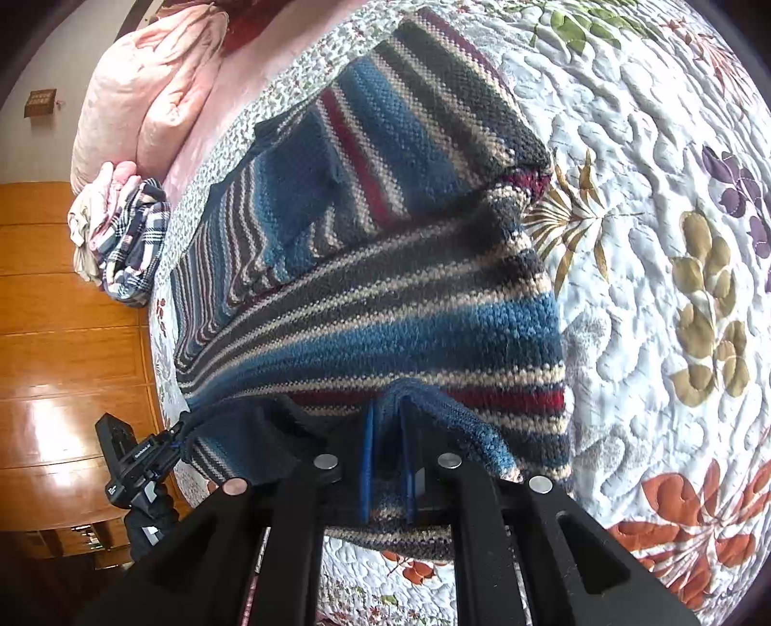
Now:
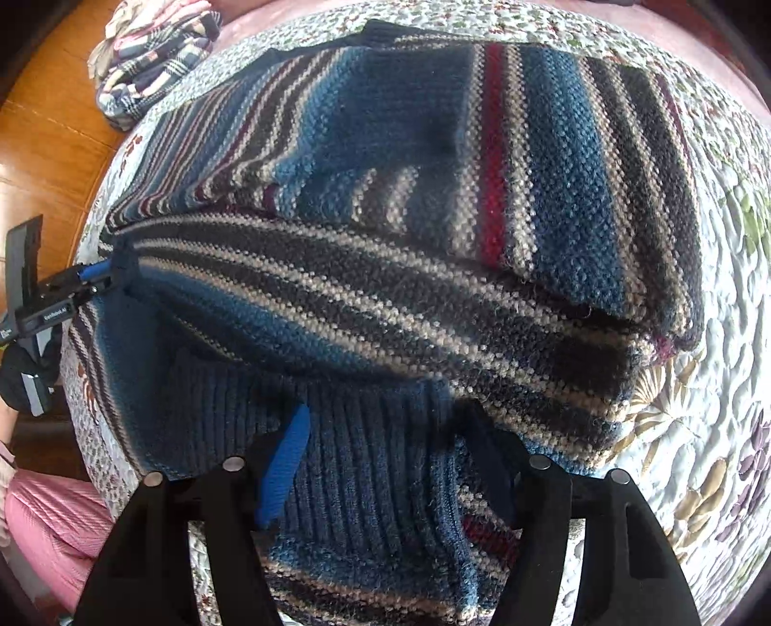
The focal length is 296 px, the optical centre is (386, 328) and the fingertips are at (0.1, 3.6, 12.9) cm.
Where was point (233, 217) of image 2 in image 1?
[260, 304]
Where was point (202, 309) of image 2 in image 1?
[272, 369]
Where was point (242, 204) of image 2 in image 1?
[259, 292]
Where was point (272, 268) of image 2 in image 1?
[296, 315]
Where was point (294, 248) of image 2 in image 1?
[301, 295]
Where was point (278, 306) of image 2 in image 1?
[310, 333]
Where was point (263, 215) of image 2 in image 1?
[275, 290]
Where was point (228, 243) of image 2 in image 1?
[266, 320]
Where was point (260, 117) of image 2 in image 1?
[236, 235]
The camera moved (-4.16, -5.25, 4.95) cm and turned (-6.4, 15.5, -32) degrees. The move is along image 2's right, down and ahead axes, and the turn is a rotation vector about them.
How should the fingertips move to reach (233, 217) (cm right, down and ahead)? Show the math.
Match in image 1: (260, 304)
Lens distortion: too large to triangulate
Depth by eye ~ 16.2 cm
Right of the camera ~ -9.8 cm
Down from the camera ~ -7.1 cm
From the fingertips = (right, down, depth) - fingertips = (-9.8, -7.1, 16.2) - (0.1, 3.6, 12.9) = (-9.9, -10.7, 3.3) cm
Between the fingers? no
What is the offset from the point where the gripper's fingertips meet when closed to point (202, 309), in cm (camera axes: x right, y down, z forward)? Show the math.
Match in image 1: (272, 369)
Lens distortion: large, but it has little effect on this depth
Without the rotation = (272, 369) rotated by (6.4, -15.5, 32) degrees = (174, 239)
Disparity in y = 239 - 309 = -70 px
Pixels from centre = 239 - 328 = -89 px
Depth = (focal length * move down - pixels from centre * move ahead) / disparity = (296 * (-5.25) - (-89) * 4.95) / (-70) = (-1554 - (-440.55)) / (-70) = -1113.45 / (-70) = 15.9 cm
Right of the camera ~ -11.4 cm
Down from the camera ~ -1.2 cm
From the fingertips = (right, down, depth) - fingertips = (-11.4, -1.2, 15.9) - (0.1, 3.6, 12.9) = (-11.5, -4.8, 3.0) cm
Between the fingers? no
